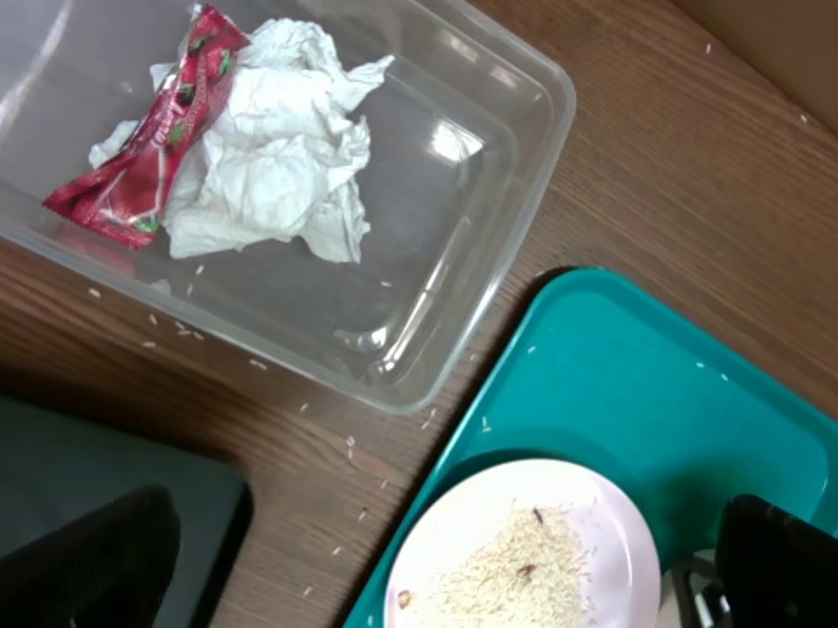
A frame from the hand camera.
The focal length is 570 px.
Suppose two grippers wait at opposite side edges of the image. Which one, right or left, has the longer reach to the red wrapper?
right

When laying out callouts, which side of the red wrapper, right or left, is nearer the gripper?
right

